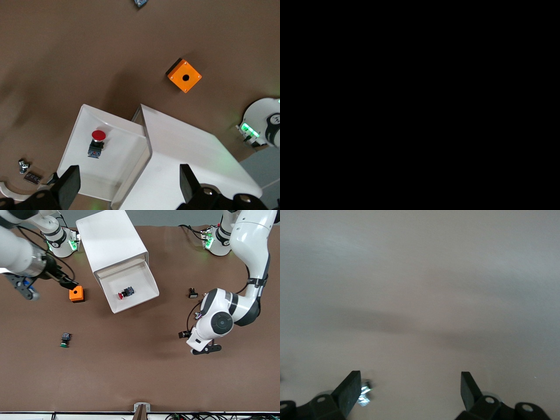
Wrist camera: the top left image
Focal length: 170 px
### What's the fingertip-to-target distance if the target is the drawer near (74, 144) in centimetres? Tell me briefly.
Measured from the fingertips, the drawer near (74, 144) is 40.0 cm away.

